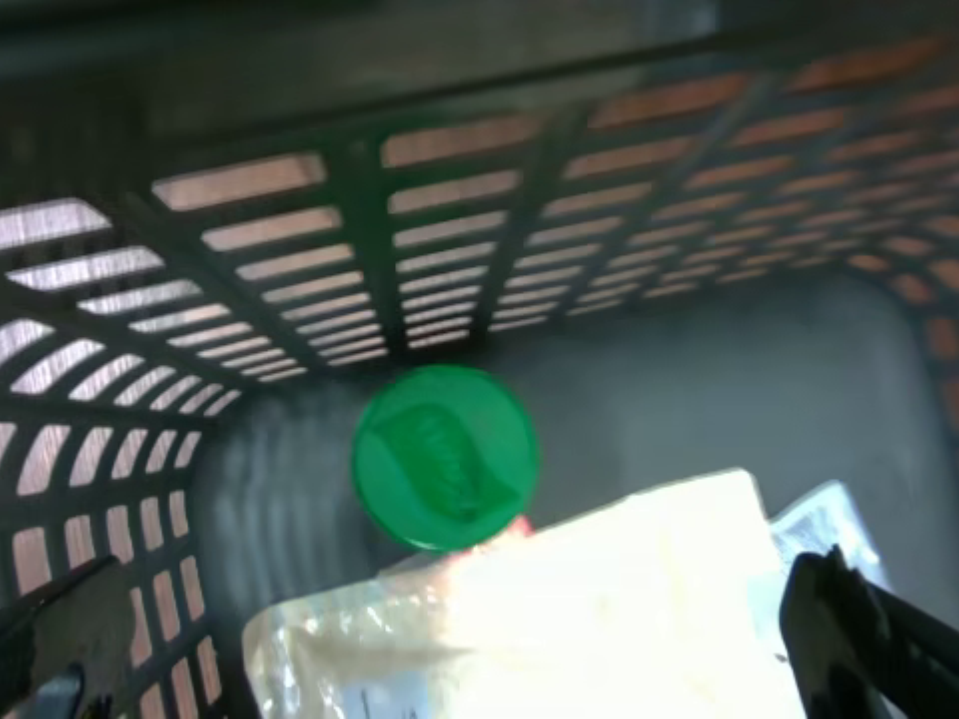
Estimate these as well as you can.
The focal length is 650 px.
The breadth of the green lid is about 62 millimeters.
